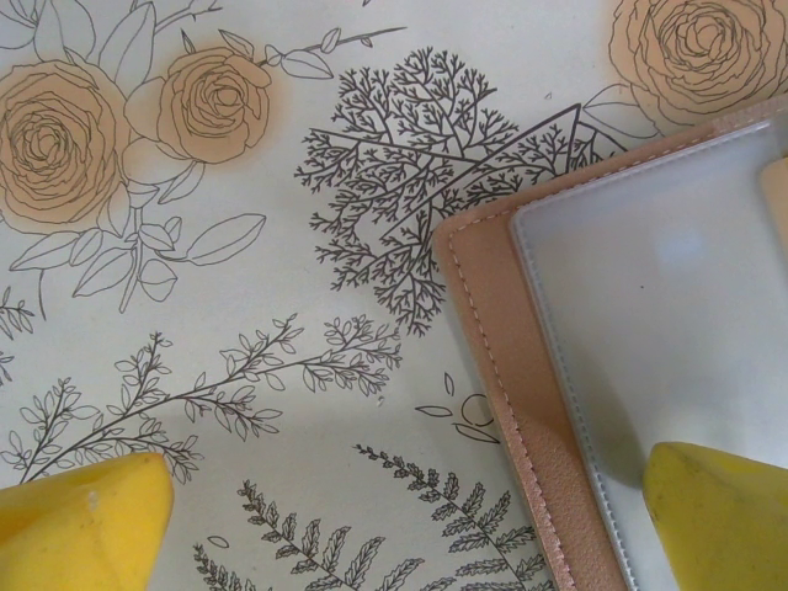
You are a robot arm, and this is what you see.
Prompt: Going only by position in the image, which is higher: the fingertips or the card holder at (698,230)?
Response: the card holder at (698,230)

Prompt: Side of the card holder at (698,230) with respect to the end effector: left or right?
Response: right

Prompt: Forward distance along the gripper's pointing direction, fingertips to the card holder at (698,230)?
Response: roughly 2.3 centimeters

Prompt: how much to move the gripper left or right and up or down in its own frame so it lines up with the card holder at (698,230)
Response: right by 5.9 centimeters and up by 4.2 centimeters

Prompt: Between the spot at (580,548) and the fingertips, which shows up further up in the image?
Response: the fingertips

